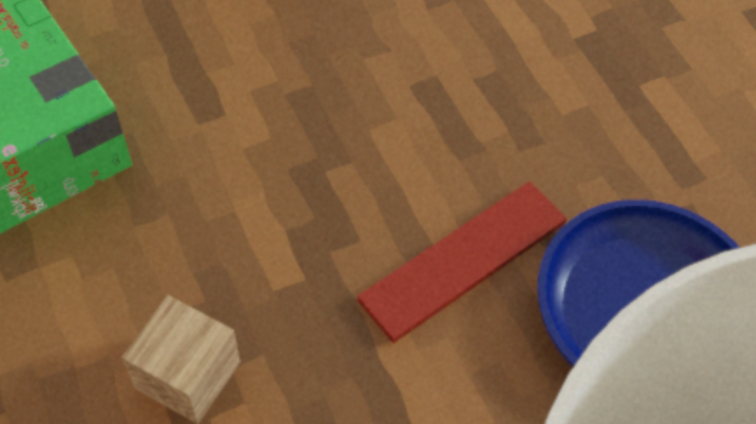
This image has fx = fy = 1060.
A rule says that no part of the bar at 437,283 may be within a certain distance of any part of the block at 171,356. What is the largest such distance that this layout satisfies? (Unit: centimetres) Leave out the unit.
5
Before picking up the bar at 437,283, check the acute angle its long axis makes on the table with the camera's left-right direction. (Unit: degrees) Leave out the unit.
38
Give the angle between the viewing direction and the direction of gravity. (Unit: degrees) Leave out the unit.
32
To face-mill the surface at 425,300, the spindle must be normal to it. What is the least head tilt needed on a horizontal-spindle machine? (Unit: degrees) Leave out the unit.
89
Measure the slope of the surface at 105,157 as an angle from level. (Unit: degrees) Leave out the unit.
90
